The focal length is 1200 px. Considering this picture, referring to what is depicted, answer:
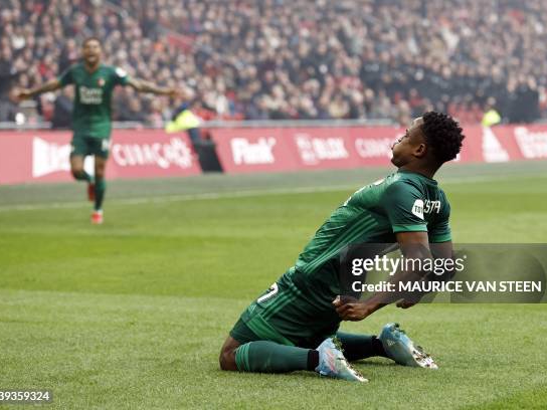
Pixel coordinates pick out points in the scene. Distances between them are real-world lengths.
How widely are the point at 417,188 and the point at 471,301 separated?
639mm

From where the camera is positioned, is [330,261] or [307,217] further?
[307,217]

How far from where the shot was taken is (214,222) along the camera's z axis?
17.1m

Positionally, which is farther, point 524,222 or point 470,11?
point 470,11

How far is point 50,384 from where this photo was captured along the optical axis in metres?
6.26

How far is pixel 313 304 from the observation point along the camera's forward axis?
6600mm

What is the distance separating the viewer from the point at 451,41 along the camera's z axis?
161 feet

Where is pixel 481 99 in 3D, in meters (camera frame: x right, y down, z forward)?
(7.61, -3.85, 43.74)

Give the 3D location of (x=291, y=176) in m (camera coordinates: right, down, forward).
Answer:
(0.42, -0.69, 28.72)

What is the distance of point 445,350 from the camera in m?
7.41

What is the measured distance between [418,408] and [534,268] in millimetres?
918

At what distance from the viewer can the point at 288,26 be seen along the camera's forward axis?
40.2m

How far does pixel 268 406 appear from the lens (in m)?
5.68

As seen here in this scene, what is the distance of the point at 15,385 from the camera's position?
245 inches

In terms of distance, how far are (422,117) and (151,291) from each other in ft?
15.6

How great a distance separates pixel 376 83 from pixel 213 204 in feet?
70.5

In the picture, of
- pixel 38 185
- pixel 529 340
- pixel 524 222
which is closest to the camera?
pixel 529 340

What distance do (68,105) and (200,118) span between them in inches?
191

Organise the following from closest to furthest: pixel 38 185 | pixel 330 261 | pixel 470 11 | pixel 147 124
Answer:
pixel 330 261 → pixel 38 185 → pixel 147 124 → pixel 470 11

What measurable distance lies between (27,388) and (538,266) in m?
2.65

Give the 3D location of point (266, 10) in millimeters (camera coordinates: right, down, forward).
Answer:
(-218, -6497, 39910)

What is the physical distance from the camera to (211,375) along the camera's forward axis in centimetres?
657
